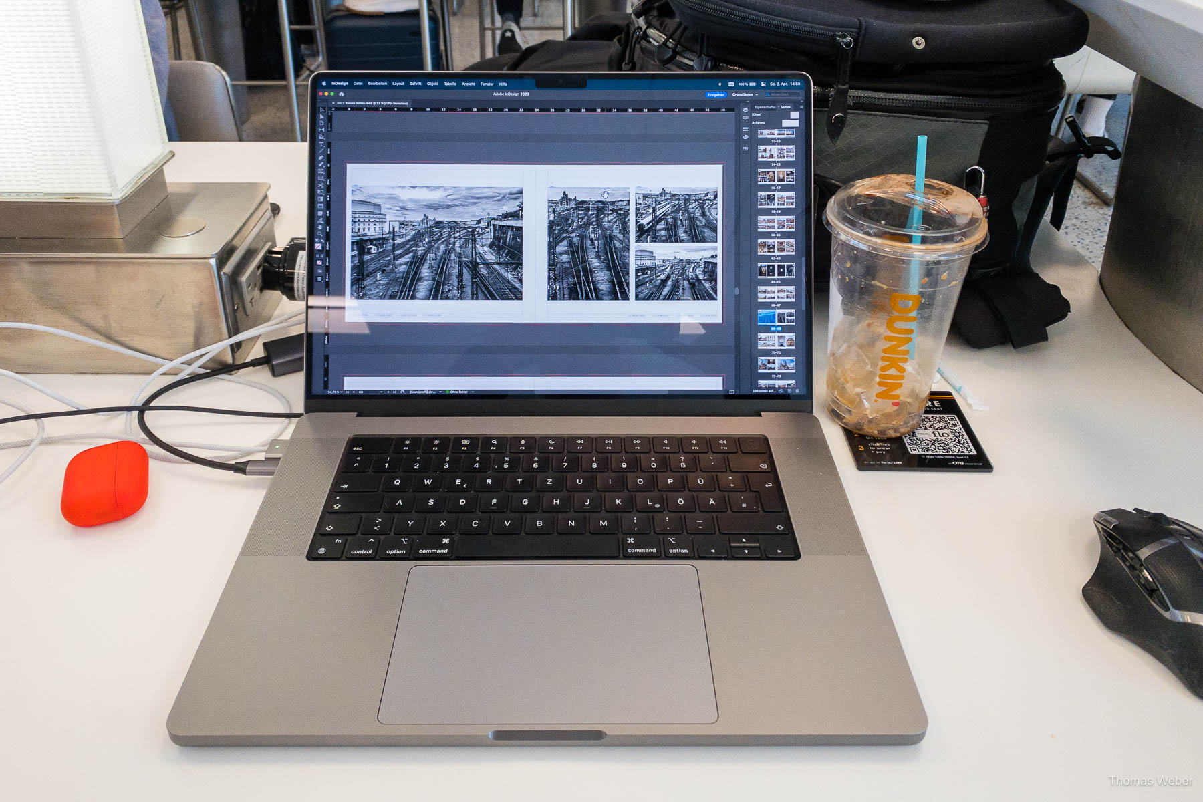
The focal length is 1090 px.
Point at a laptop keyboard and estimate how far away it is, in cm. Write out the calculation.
Position in the image: (553, 500)
Edge pixels: (326, 500), (781, 500)
Size in pixels = 781 - 326 = 455 px
Real size ~ 26.4 cm
Depth = focal length * real size / size in pixels = 1090 * 26.4 / 455 = 63.2 cm
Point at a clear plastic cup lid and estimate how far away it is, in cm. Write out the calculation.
Position in the image: (894, 219)
Edge pixels: (827, 208), (986, 227)
Size in pixels = sqrt((986 - 827)**2 + (227 - 208)**2) = 160 px
Real size ~ 10.3 cm
Depth = focal length * real size / size in pixels = 1090 * 10.3 / 160 = 70.2 cm
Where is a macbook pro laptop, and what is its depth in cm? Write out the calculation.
Position in the image: (553, 433)
Edge pixels: (528, 740), (589, 78)
Size in pixels = sqrt((589 - 528)**2 + (740 - 78)**2) = 665 px
Real size ~ 40.6 cm
Depth = focal length * real size / size in pixels = 1090 * 40.6 / 665 = 66.5 cm
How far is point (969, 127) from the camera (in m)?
0.773
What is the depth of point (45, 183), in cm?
74.4
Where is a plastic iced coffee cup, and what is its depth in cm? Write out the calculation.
Position in the image: (893, 296)
Edge pixels: (869, 436), (912, 176)
Size in pixels = sqrt((912 - 869)**2 + (436 - 176)**2) = 264 px
Real size ~ 17.2 cm
Depth = focal length * real size / size in pixels = 1090 * 17.2 / 264 = 71.0 cm
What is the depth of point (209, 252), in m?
0.746
